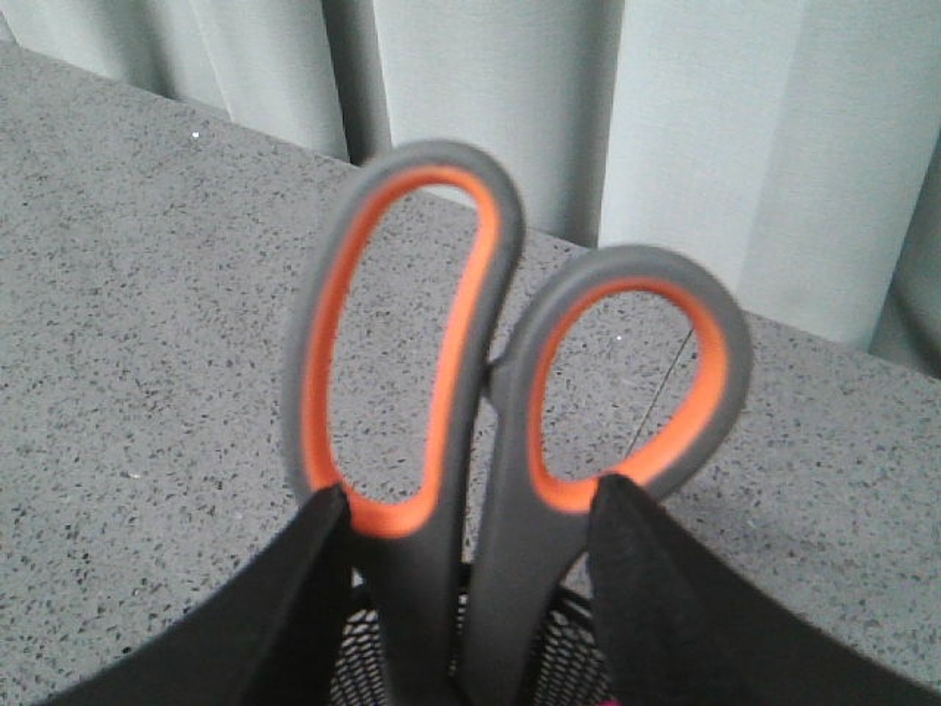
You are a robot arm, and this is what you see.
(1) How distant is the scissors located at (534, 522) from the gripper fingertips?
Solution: 12 mm.
